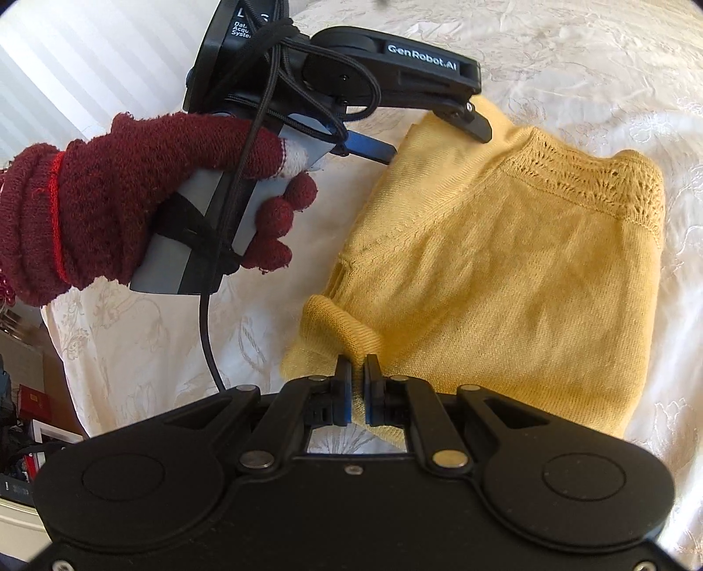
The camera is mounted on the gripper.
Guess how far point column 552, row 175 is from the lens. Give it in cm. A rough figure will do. 20
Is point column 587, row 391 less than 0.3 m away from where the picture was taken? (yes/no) yes
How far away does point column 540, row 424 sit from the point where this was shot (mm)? 66
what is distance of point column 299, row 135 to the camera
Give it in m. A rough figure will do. 0.15
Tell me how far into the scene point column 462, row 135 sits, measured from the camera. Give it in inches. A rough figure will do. 8
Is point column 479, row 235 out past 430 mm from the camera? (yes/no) no
